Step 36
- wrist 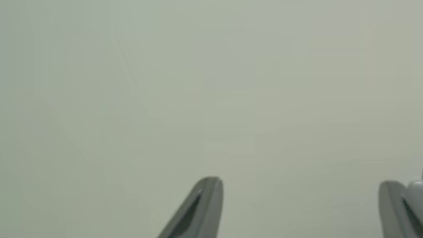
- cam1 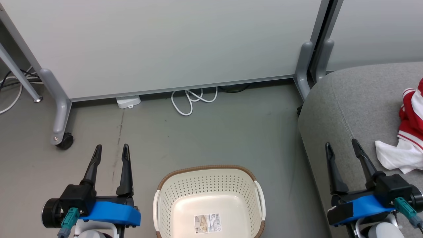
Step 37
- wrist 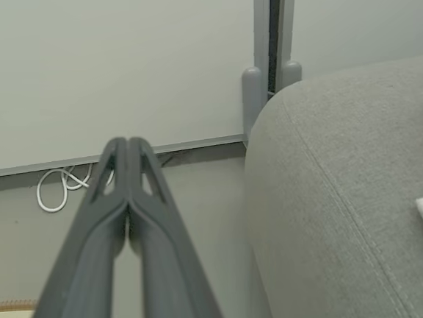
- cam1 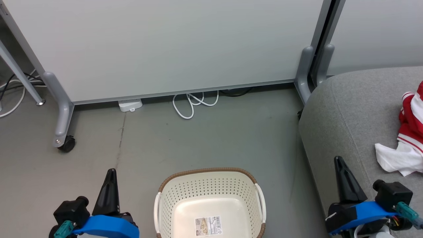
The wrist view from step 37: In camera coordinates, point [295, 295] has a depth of 36.1 centimeters.
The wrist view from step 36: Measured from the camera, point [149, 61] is 74.7 centimeters away.
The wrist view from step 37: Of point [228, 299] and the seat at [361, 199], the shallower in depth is the seat at [361, 199].
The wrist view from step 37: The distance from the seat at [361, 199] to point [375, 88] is 16.5 centimeters.
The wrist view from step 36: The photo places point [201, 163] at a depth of 78.7 centimeters.
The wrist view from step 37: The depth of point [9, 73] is 66.0 centimeters.
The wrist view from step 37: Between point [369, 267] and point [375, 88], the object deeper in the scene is point [375, 88].
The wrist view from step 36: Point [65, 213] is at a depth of 90.5 centimeters.
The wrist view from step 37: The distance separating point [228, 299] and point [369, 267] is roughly 39.4 centimeters.
